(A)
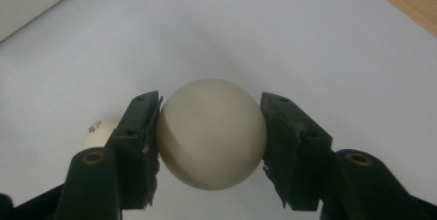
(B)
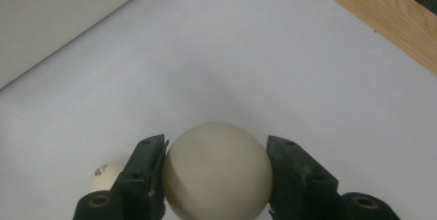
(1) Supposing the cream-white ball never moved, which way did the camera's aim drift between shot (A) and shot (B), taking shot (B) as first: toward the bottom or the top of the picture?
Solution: the bottom
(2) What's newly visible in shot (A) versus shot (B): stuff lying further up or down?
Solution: down
